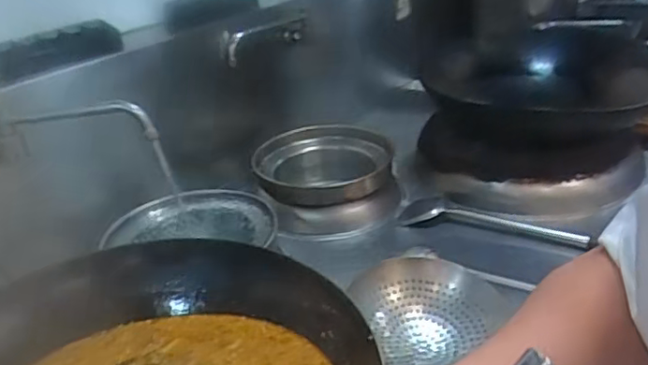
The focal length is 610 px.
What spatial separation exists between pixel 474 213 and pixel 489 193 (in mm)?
66

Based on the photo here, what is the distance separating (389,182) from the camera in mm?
1389

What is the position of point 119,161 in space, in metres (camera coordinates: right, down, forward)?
(-0.466, -0.048, 1.380)

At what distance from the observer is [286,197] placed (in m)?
1.35

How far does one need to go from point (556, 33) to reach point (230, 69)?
0.85 m

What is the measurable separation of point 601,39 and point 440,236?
2.589 ft

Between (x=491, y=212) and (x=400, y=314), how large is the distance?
14.79 inches

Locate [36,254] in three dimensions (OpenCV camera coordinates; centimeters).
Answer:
(-69.4, 17.3, 146.0)

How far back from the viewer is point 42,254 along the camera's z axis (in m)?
1.47

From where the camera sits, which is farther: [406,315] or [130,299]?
[406,315]

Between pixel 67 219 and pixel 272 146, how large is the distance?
0.52 meters

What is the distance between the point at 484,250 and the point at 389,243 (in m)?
0.20

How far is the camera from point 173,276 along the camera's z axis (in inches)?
33.95

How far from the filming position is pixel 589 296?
1.353 ft

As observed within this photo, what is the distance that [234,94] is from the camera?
1.59 metres

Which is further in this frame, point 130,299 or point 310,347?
point 130,299

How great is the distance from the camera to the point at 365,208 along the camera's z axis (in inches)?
53.40

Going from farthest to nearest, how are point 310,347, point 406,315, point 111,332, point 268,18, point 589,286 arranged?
point 268,18 > point 406,315 > point 111,332 > point 310,347 > point 589,286

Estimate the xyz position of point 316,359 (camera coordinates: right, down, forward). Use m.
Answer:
(-0.009, 0.219, 0.747)

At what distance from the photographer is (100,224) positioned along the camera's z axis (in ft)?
4.96

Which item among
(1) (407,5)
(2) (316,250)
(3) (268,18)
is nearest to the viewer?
(2) (316,250)

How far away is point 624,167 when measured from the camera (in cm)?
127.8

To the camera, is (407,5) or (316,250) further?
(407,5)
